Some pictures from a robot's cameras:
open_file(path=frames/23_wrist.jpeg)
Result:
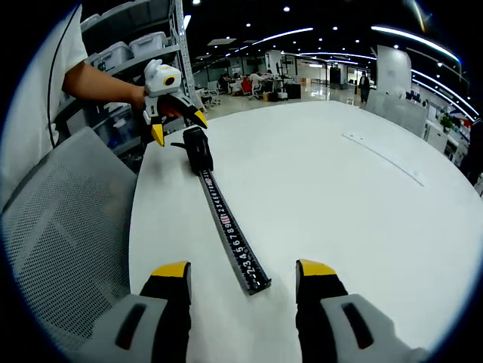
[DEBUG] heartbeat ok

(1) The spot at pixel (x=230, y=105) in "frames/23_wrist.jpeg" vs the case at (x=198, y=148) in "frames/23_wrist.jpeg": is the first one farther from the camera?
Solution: Yes
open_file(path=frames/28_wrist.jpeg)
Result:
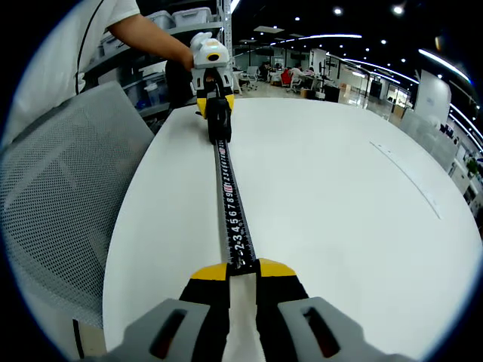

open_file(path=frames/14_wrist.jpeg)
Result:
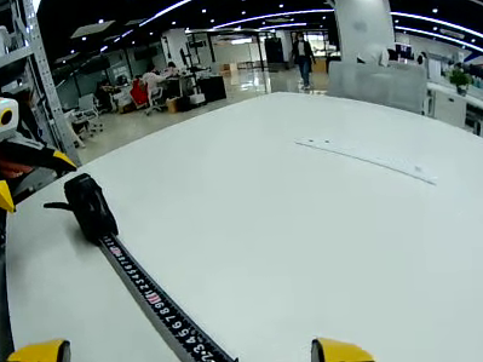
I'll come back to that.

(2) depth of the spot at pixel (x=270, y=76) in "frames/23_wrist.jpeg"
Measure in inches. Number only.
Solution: 176.2
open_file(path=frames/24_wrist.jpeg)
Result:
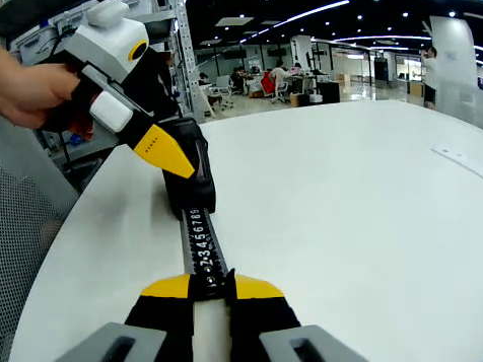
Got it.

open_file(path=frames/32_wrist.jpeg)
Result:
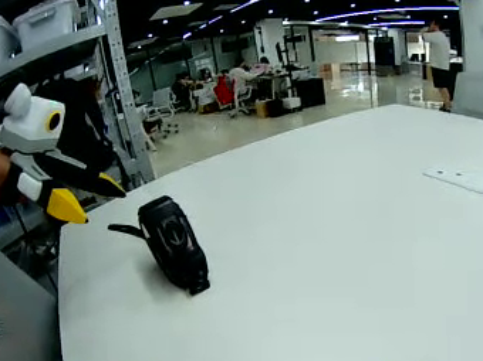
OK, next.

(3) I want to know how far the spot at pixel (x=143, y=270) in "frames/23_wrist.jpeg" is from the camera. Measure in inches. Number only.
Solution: 6.4
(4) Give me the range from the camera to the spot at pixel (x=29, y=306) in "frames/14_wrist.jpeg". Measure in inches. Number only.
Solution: 7.7
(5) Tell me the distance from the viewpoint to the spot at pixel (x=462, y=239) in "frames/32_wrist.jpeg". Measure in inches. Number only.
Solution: 10.7
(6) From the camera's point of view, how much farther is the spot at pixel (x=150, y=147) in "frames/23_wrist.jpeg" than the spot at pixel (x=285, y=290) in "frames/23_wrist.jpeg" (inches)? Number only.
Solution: 15.3
